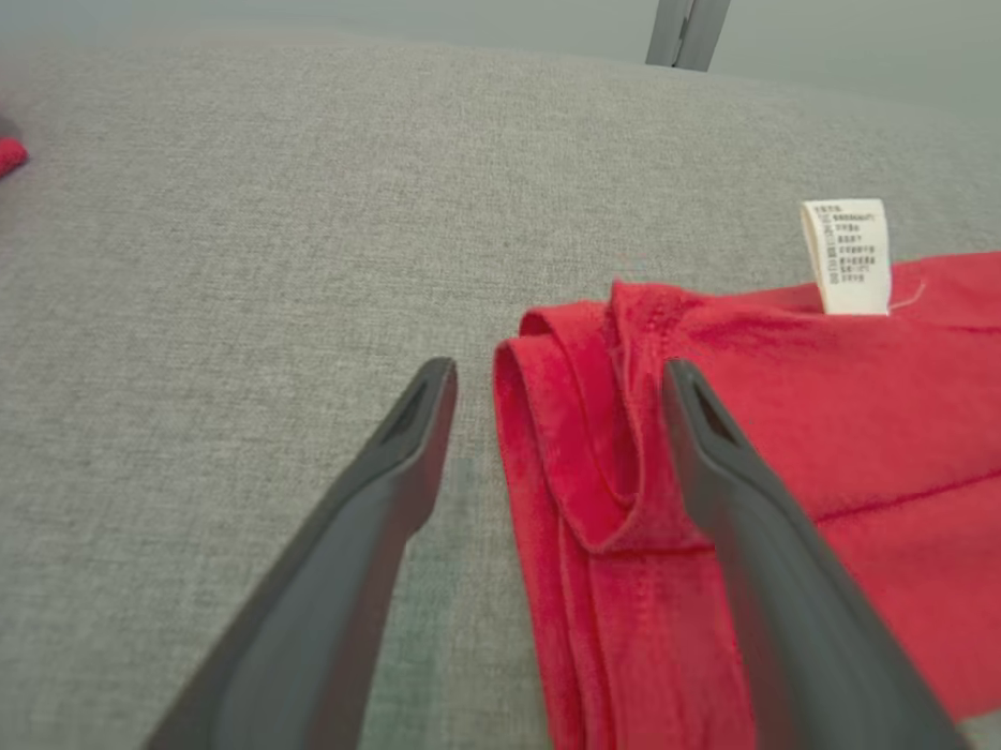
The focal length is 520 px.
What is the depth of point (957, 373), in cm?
13.3
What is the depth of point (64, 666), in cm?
9.2
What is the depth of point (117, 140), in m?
0.192
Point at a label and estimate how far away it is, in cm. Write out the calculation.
Pixel: (845, 255)
Endpoints: (842, 199), (852, 314)
Size in the image = √((852 - 842)² + (314 - 199)²) = 115 px
True size ≈ 3.0 cm
Distance from the camera = focal length · true size / size in the image = 520 · 3.0 / 115 = 13.6 cm
